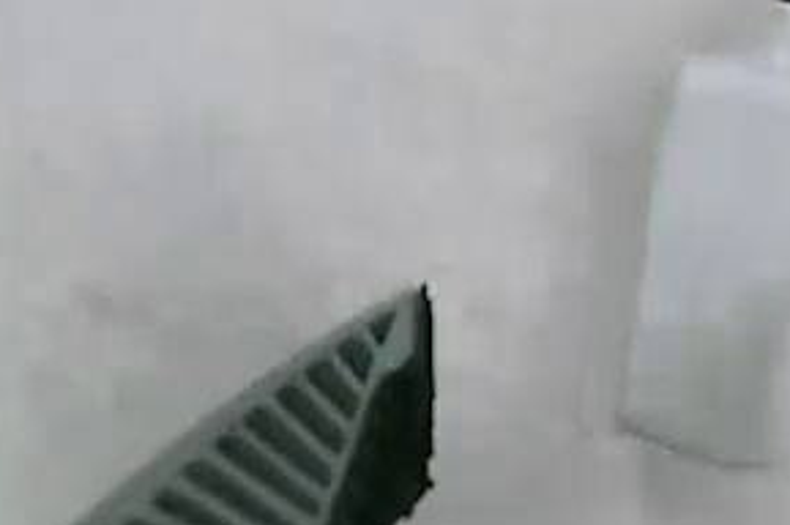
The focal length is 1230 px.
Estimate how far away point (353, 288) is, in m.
0.20
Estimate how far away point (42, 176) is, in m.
0.23
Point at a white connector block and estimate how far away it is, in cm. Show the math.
Position in the image: (731, 241)
Edges: (699, 457), (769, 6)
Size in the image = √((769 - 699)² + (457 - 6)²) = 456 px
Actual size ≈ 6.3 cm
Distance = focal length × actual size / size in the image = 1230 × 6.3 / 456 = 17.0 cm
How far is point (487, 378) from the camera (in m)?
0.19
